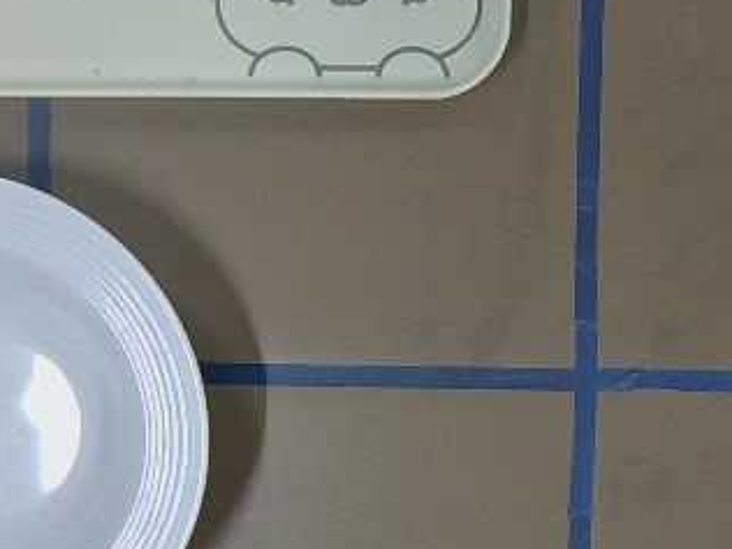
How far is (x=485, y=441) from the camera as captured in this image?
48.2cm

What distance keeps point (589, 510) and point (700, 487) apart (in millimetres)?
52

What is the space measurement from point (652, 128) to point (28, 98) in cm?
27.7

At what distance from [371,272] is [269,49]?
0.107 metres

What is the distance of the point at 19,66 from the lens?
1.652 ft

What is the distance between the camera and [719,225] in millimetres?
465

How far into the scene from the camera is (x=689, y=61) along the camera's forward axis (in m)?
0.465

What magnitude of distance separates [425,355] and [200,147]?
0.136m

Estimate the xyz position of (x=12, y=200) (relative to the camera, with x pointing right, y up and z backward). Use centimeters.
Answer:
(-14.6, 3.0, -47.7)

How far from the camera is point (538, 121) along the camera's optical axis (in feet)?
1.559

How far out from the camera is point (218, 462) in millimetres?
499

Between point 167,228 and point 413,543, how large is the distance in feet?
0.591

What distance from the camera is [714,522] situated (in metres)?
0.468

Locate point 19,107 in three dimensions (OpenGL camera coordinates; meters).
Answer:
(-0.151, 0.073, -0.506)

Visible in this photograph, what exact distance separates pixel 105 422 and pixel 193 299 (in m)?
0.066

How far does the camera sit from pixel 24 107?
1.660 feet

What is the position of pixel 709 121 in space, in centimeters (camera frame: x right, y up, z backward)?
(15.2, 6.9, -46.5)

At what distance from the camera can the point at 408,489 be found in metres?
0.487
